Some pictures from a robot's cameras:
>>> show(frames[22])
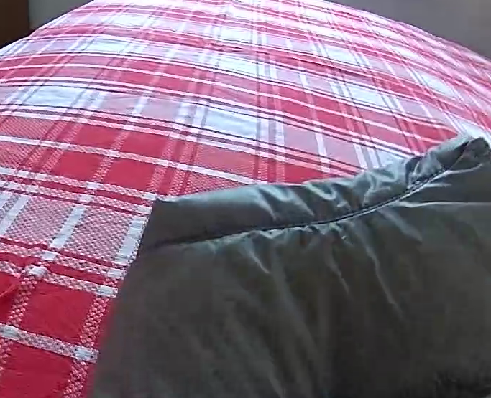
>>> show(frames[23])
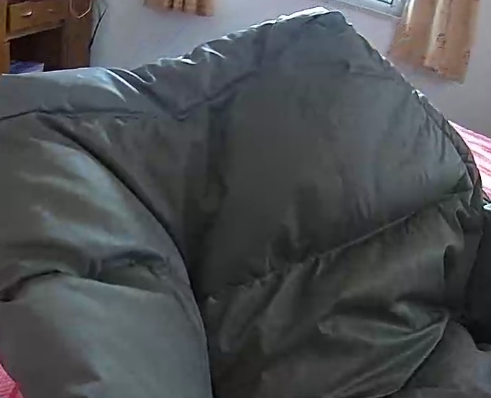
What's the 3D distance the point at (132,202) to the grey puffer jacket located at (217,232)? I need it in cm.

Best guess: 2.4 centimetres.

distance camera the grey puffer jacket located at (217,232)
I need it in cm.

Around 10.9 centimetres.

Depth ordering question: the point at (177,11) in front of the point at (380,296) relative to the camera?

No.

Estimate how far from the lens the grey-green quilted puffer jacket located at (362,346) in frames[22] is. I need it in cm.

11.7 centimetres.

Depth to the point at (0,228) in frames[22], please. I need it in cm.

24.1 centimetres from the camera.

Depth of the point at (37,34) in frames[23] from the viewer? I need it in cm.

Roughly 173.2 centimetres from the viewpoint.

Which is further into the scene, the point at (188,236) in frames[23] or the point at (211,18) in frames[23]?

the point at (211,18) in frames[23]

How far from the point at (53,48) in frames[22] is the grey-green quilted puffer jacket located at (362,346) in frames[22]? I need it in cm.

About 51.4 centimetres.

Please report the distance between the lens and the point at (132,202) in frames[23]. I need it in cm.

Its depth is about 9.5 centimetres.

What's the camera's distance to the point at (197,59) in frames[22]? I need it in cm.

It's about 51.2 centimetres away.

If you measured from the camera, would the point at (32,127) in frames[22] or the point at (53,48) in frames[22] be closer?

It looks like the point at (32,127) in frames[22] is nearer.

